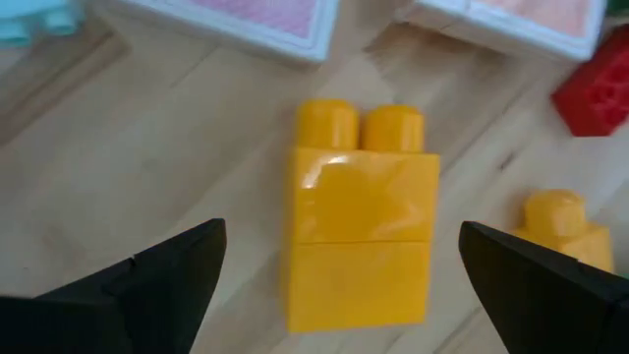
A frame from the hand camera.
Of the two, the yellow-orange two-stud block at (x=362, y=216) and the red block at (x=596, y=93), the one nearest the camera is the yellow-orange two-stud block.
The smaller yellow-orange block at (x=562, y=234) lies at roughly 16 cm from the camera.
The estimated depth of the point at (x=157, y=216) from the camera is 14 cm.
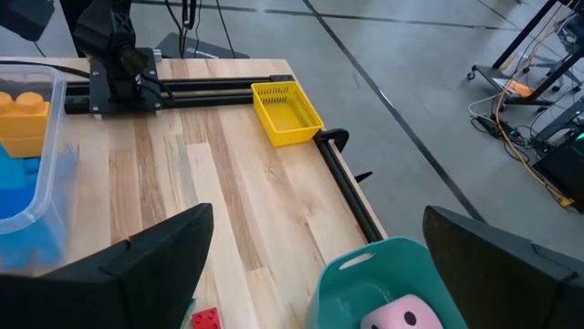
Of the two, the point at (x=467, y=193) and the point at (x=203, y=282), the one nearest the camera is the point at (x=203, y=282).
The point at (x=140, y=64) lies at roughly 53 cm from the camera.
The estimated depth of the point at (x=328, y=111) from the camera is 215 cm.
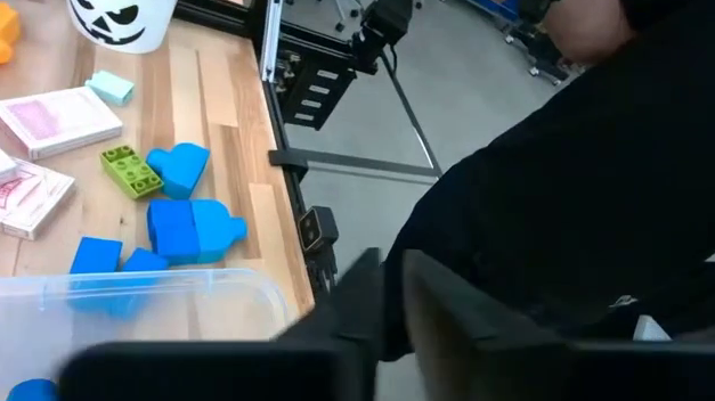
Of the two, the white cup at (x=122, y=18) and the point at (x=32, y=131), the one nearest the camera is the point at (x=32, y=131).
The point at (x=458, y=375) lies at roughly 6 cm from the camera.
The estimated depth of the point at (x=35, y=272) from the camera is 32 cm.
